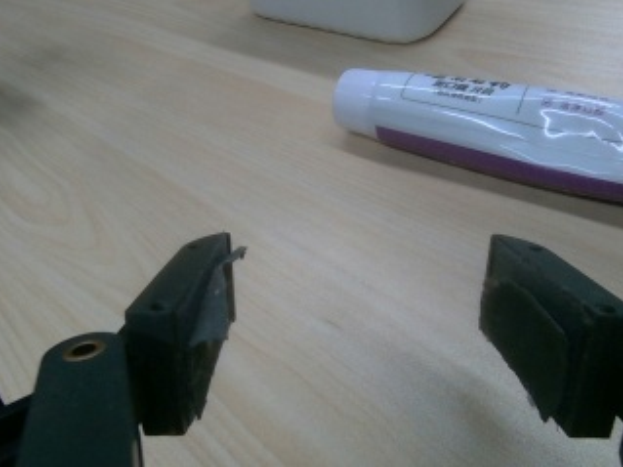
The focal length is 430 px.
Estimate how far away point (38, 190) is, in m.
0.238
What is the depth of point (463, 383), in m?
0.131
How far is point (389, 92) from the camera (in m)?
0.175
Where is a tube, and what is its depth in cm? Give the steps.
Location: (551, 131)
Endpoints: (528, 185), (545, 89)
Apparent span = √((545 − 528)² + (185 − 89)²) = 97 px
True span ≈ 3.5 cm
Distance from the camera = focal length × true span / apparent span = 430 × 3.5 / 97 = 15.5 cm
